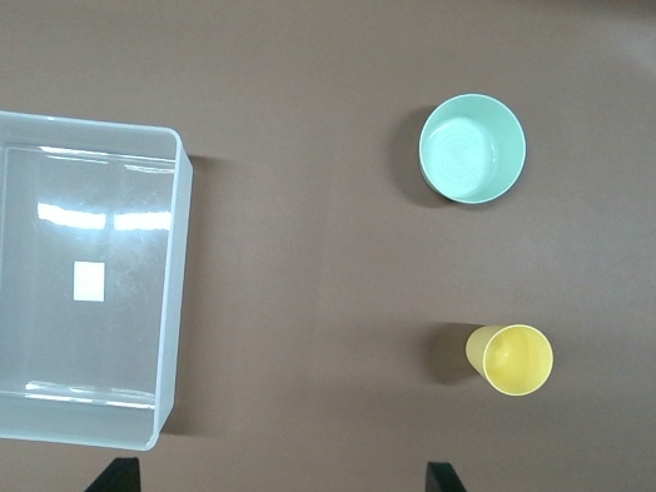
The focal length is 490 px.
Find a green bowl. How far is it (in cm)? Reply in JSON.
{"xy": [473, 150], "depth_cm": 58.0}
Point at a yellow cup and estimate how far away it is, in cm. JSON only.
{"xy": [512, 356], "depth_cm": 57.9}
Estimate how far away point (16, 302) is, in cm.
56.7
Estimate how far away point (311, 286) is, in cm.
58.1
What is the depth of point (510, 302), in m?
0.593
